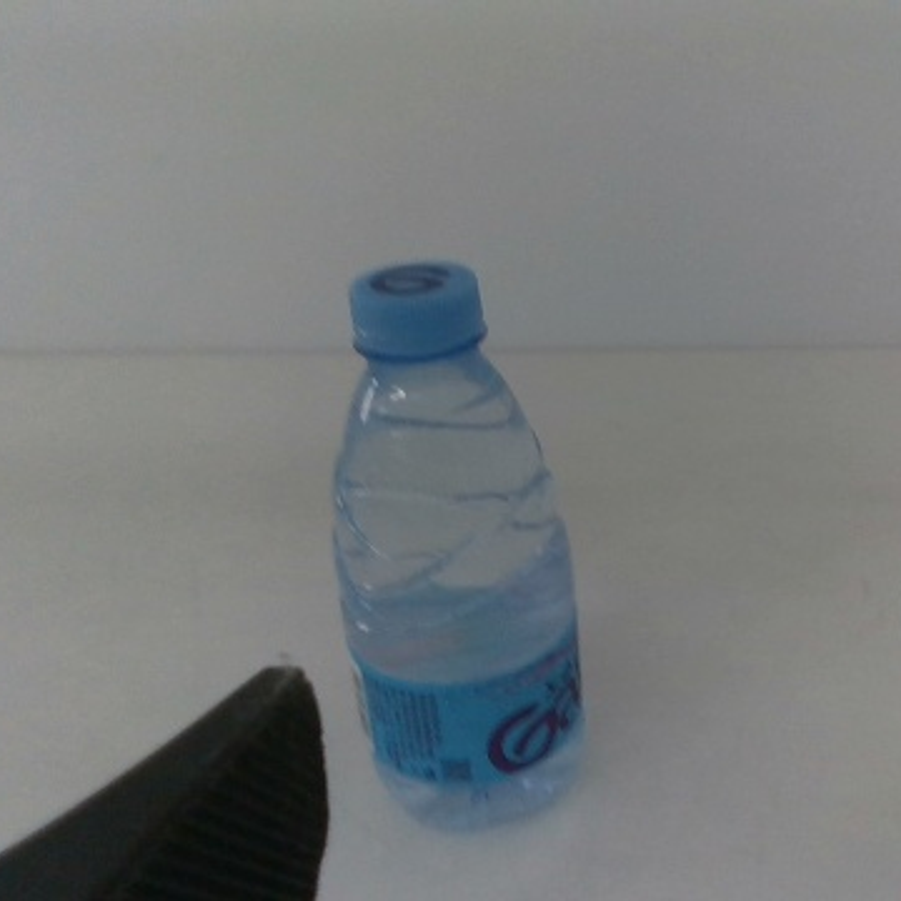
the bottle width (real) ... 0.06 m.
